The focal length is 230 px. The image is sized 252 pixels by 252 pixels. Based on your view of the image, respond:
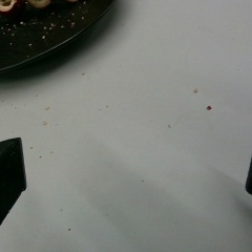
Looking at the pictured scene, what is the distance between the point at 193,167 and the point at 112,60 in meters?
0.105

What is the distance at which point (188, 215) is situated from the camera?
108mm

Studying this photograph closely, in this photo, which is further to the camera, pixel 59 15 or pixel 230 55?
pixel 59 15

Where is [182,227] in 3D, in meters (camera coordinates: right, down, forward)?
(0.026, 0.046, 0.105)

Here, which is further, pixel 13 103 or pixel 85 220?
pixel 13 103

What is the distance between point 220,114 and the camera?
0.446 feet

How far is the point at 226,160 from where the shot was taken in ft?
0.393

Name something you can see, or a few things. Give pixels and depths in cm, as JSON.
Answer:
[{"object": "plate", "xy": [18, 39], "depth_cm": 20.6}]

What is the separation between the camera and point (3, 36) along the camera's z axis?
0.216 m

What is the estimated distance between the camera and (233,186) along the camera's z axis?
112 mm

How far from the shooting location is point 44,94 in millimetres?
171

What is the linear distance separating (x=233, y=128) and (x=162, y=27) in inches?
4.29

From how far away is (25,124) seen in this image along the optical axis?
0.518ft

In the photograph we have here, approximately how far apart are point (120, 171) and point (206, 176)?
0.146ft

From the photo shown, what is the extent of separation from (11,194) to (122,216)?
5.6 cm

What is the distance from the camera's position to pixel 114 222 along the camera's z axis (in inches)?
4.37

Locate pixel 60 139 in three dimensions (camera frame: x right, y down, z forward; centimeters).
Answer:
(-4.3, 0.8, 14.6)

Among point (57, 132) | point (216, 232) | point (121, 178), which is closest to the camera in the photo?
point (216, 232)
